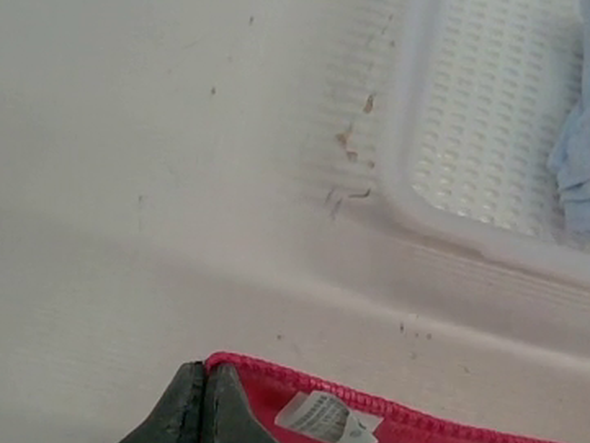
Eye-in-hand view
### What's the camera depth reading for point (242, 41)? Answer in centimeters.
44.8 centimetres

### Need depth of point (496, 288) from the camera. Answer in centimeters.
42.1 centimetres

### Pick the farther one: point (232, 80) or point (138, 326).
point (232, 80)

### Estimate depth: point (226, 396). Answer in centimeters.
11.6 centimetres

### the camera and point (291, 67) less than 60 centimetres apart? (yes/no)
yes

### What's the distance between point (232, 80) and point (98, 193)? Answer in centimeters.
11.9 centimetres

